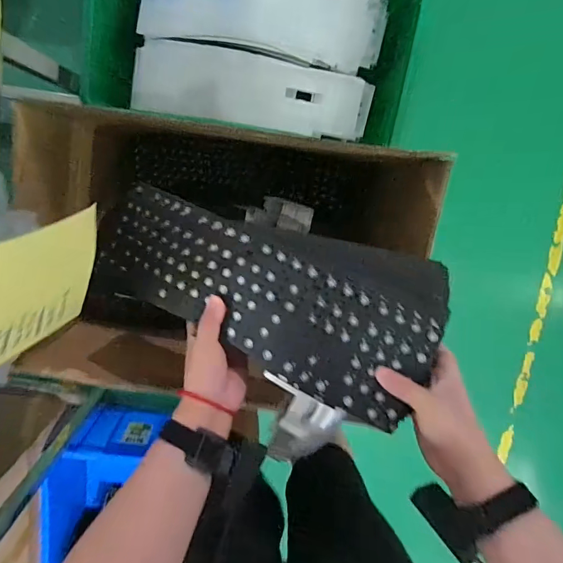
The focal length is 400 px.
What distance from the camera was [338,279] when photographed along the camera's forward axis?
441 mm

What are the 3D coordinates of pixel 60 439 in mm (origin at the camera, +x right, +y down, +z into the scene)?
(-544, 387, 958)

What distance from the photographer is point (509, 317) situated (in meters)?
1.398

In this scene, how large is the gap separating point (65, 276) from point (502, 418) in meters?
1.477

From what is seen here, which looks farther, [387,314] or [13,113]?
[13,113]

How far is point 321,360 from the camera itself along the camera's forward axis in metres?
0.440

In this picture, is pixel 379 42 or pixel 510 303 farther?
pixel 510 303

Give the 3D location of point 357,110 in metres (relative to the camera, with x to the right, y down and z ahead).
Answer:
(0.150, -0.343, 0.790)

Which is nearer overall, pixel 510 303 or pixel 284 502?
pixel 284 502

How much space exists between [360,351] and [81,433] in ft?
3.175

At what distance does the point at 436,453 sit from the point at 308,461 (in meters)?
0.476

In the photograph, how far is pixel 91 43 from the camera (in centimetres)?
68.6

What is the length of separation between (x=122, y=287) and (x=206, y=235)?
16.69 inches

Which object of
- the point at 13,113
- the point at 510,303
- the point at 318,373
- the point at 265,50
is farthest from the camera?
the point at 510,303

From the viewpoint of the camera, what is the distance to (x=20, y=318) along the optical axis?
0.334 m

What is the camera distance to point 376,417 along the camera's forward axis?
0.449m

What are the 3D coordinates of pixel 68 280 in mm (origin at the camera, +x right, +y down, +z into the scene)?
(-219, 0, 388)

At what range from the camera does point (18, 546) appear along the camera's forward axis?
3.168ft

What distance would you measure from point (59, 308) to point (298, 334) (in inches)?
9.94

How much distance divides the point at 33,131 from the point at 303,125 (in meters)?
0.491

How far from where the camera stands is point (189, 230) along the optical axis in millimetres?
471

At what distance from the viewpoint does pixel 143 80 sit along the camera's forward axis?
0.747 metres

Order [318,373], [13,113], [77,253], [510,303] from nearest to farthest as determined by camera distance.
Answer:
[77,253], [318,373], [13,113], [510,303]
